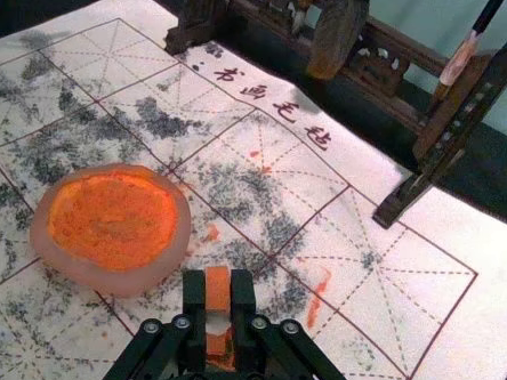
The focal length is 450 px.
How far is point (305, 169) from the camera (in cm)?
34.4
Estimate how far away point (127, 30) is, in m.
0.470
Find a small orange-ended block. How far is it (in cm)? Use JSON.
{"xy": [217, 275], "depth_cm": 16.4}
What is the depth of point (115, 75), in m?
0.417
